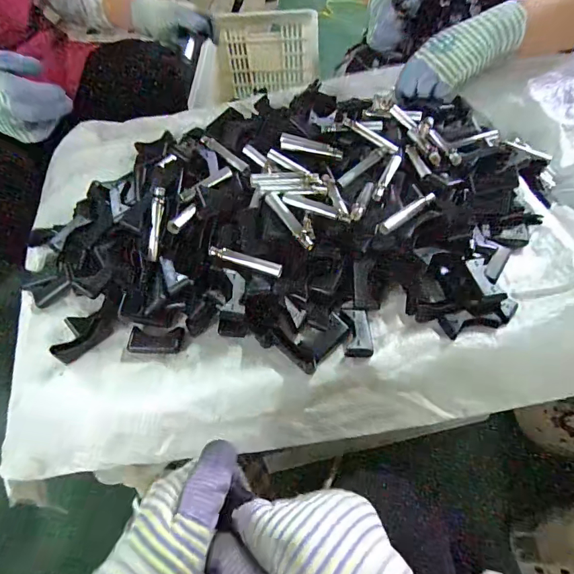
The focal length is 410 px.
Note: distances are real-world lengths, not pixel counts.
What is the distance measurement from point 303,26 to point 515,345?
42.97 inches

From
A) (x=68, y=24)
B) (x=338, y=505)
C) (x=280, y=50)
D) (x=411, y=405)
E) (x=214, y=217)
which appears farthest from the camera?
(x=280, y=50)

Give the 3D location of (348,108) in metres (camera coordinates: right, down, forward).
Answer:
(0.089, -0.259, 0.591)

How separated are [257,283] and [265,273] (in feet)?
0.046

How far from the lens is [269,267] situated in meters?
0.437

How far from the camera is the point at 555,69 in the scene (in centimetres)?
64.3

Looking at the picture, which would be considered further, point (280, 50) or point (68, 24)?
point (280, 50)

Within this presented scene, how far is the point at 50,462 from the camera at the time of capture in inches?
16.06

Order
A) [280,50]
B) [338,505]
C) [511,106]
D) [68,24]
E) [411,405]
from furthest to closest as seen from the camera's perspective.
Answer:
[280,50], [68,24], [511,106], [411,405], [338,505]

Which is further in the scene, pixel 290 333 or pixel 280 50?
pixel 280 50

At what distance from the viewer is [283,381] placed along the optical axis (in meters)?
0.419

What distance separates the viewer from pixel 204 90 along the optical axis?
991 millimetres

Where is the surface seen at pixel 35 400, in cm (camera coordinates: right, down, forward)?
(-26.2, 11.9, 42.5)

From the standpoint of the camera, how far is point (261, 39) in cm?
121.0

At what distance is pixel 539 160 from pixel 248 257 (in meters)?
0.447

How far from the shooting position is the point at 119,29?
869 mm

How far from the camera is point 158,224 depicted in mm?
463

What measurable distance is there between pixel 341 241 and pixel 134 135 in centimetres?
40.3

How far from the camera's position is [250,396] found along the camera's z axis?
0.415 m

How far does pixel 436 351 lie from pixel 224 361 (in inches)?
8.75

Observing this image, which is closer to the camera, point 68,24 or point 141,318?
point 141,318

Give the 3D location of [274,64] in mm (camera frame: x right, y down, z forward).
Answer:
(-38, -680, 1247)

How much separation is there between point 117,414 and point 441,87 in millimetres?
599
